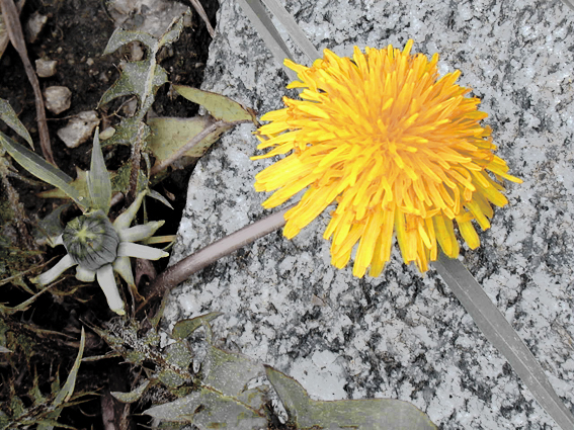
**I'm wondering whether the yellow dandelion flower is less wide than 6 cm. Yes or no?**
yes

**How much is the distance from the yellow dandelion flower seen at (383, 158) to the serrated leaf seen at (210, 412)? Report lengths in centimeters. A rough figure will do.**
5 cm

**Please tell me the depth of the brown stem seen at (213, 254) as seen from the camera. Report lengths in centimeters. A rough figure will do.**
13 cm

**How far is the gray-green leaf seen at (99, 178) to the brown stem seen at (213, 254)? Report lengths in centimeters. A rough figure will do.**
2 cm

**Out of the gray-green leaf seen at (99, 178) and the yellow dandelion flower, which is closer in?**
the yellow dandelion flower

